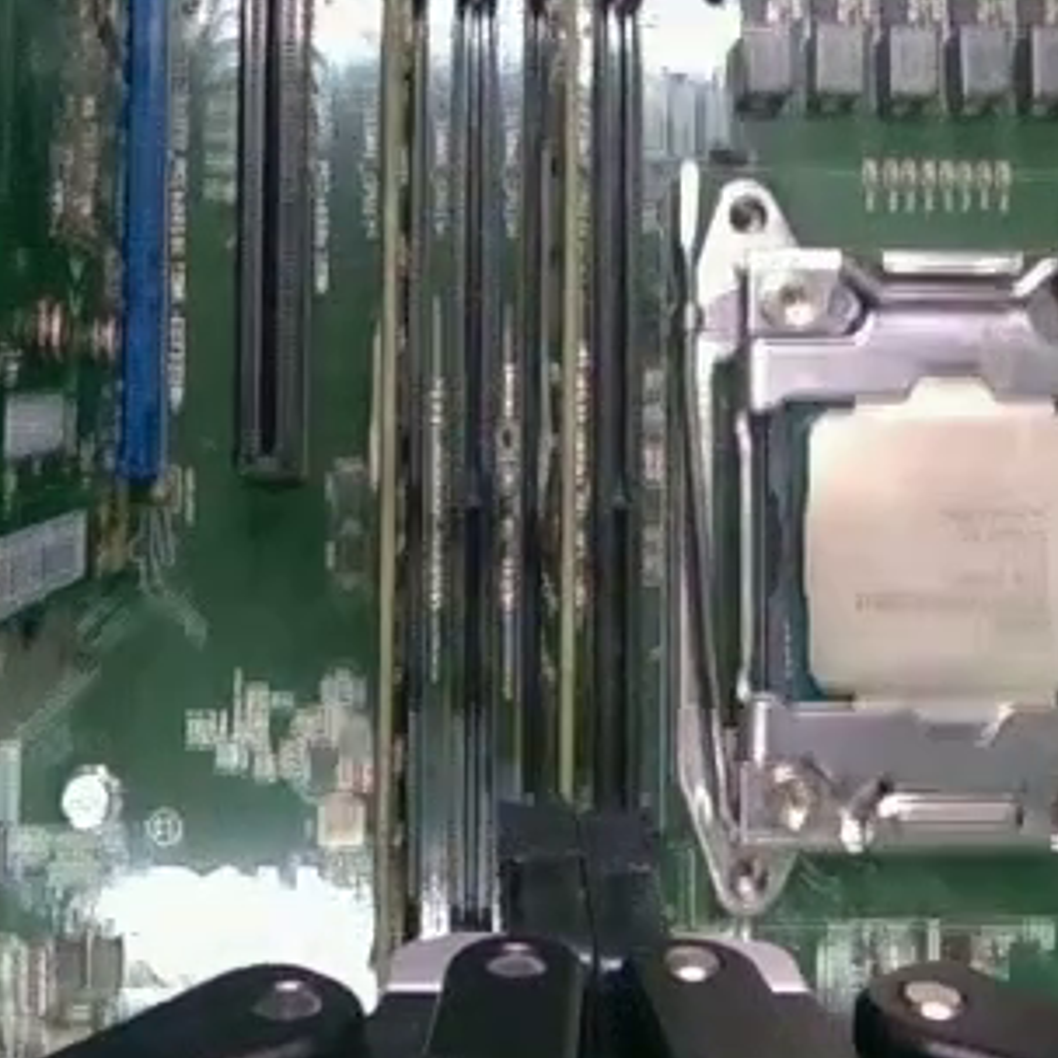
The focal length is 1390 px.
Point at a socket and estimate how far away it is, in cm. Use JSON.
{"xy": [961, 529], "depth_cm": 19.1}
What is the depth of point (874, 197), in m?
0.200
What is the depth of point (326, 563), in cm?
19.6
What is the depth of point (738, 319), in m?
0.197
